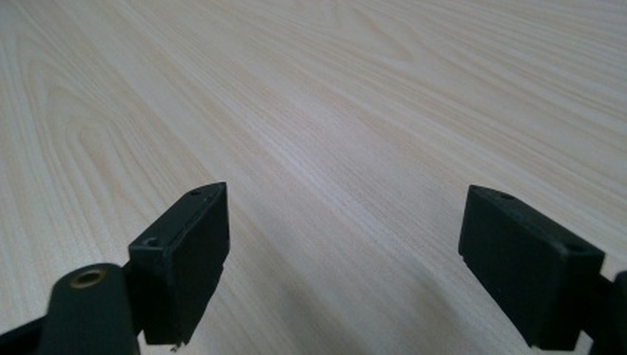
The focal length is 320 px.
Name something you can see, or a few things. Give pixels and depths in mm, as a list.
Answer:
- bare table [333, 111]: 169 mm

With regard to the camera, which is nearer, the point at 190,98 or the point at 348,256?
the point at 348,256

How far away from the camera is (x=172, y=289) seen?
0.07m

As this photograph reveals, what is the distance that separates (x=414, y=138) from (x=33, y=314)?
174 mm

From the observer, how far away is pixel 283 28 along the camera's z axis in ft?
0.71

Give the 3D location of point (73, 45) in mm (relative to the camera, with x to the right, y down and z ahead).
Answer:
(-170, -95, 227)

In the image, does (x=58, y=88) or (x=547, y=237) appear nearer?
(x=547, y=237)

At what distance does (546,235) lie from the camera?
0.218ft

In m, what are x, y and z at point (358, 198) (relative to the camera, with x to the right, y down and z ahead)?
(0.020, 0.009, 0.138)

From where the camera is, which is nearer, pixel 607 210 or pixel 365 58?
pixel 607 210

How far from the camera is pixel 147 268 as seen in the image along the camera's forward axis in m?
0.06

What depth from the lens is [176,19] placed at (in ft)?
0.77

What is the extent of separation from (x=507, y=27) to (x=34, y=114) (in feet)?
0.95

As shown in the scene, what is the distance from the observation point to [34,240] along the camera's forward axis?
0.14 m

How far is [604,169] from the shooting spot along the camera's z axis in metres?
0.14

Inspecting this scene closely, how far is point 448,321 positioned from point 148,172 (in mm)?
145

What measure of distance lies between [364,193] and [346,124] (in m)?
0.04

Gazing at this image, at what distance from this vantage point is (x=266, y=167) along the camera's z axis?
15.2 cm
